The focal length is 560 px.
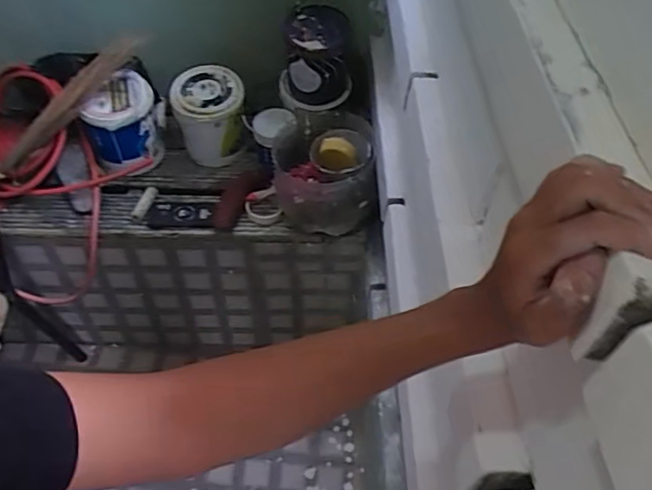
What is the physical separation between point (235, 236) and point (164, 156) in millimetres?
300

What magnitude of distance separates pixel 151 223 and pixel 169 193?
0.095m

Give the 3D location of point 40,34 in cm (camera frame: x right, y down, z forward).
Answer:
(-66.6, -49.1, 131.4)

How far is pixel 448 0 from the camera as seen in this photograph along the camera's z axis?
3.581 ft

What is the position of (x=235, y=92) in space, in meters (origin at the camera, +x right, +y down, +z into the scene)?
(-0.211, -0.357, 1.318)

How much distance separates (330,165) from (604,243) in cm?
103.6

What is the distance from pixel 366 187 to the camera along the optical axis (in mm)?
1217

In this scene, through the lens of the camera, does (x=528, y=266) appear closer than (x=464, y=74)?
Yes

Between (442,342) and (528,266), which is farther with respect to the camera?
(442,342)

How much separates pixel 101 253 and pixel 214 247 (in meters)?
0.269

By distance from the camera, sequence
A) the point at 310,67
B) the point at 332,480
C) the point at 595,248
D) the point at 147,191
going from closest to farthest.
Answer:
the point at 595,248
the point at 310,67
the point at 147,191
the point at 332,480

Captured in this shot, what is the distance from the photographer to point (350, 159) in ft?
4.224

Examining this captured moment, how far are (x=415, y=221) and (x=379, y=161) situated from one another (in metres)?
0.209

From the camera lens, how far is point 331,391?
405 mm

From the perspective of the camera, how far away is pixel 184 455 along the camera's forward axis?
396mm

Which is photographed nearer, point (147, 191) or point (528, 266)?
point (528, 266)

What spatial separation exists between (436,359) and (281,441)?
0.423 feet

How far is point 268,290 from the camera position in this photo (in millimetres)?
1524

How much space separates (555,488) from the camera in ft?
1.600

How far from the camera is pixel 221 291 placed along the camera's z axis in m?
1.495

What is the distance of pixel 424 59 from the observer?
4.059 feet

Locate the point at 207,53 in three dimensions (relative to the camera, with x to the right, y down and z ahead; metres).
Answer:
(-0.278, -0.449, 1.316)

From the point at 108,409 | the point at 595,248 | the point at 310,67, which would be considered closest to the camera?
the point at 595,248
